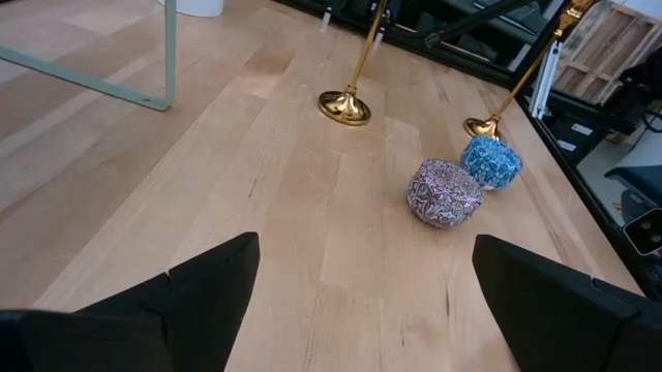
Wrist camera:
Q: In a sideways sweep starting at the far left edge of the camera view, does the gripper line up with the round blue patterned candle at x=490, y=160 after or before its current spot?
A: after
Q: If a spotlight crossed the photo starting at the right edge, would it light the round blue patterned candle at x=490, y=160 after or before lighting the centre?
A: before
